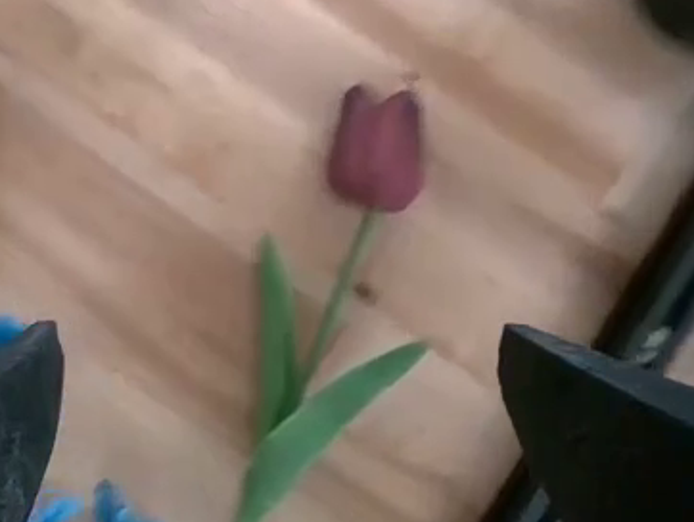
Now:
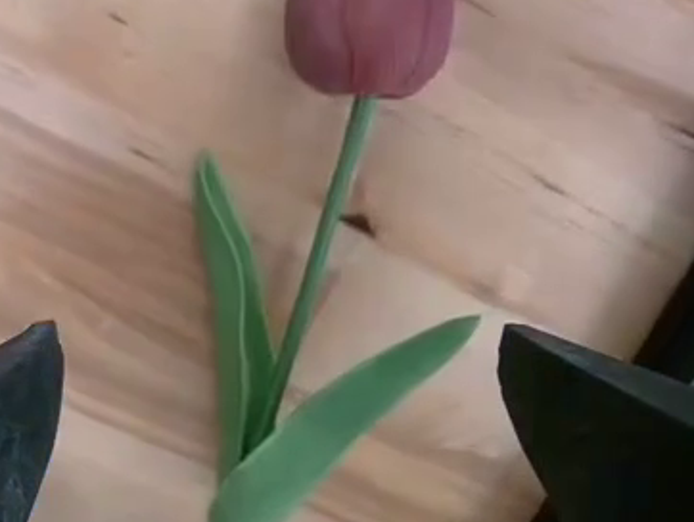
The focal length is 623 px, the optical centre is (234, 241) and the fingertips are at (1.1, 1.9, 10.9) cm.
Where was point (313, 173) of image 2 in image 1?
[335, 255]
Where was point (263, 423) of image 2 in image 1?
[288, 411]
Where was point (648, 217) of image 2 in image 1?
[557, 311]
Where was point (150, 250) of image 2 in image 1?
[224, 292]
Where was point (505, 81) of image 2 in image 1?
[465, 212]
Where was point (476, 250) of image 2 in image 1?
[440, 319]
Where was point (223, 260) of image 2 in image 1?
[272, 302]
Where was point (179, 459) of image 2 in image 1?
[223, 443]
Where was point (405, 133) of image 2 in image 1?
[399, 239]
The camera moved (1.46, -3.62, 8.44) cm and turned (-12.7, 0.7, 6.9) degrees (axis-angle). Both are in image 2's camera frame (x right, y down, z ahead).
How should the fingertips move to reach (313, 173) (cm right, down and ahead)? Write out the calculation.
In image 1: (335, 255)
Lens distortion: small
With the camera's turn undone = (335, 255) rotated by (12.7, -0.7, -6.9) degrees = (322, 103)
Disparity in y = 103 - 173 = -70 px
Pixels from centre = 103 - 241 = -138 px
Depth = (focal length × move down - pixels from centre × move ahead) / disparity = (623 × (-3.62) - (-138) × 8.44) / (-70) = (-2255.26 - (-1164.72)) / (-70) = -1090.54 / (-70) = 15.6 cm
Right of the camera = (x - centre x) × depth / focal length = (313 - 234) × 15.6 / 623 = 2.0 cm
Down from the camera = (y - centre y) × depth / focal length = (173 - 241) × 15.6 / 623 = -1.7 cm
From the fingertips = (right, down, depth) - fingertips = (2.0, -1.7, 15.6) - (1.1, 1.9, 10.9) = (0.9, -3.6, 4.7) cm
Between the fingers? no
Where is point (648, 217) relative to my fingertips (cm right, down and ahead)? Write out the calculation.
In image 1: (557, 311)
Lens distortion: small
With the camera's turn undone = (557, 311) rotated by (12.7, -0.7, -6.9) degrees = (547, 134)
Disparity in x = 547 - 648 = -101 px
Pixels from centre = 547 - 234 = 313 px
Depth = (focal length × move right - pixels from centre × move ahead) / disparity = (623 × 1.46 - 313 × 8.44) / (-101) = (909.58 - 2641.72) / (-101) = -1732.14 / (-101) = 17.1 cm
Right of the camera = (x - centre x) × depth / focal length = (648 - 234) × 17.1 / 623 = 11.4 cm
Down from the camera = (y - centre y) × depth / focal length = (217 - 241) × 17.1 / 623 = -0.7 cm
From the fingertips = (right, down, depth) - fingertips = (11.4, -0.7, 17.1) - (1.1, 1.9, 10.9) = (10.3, -2.6, 6.2) cm
Between the fingers? no
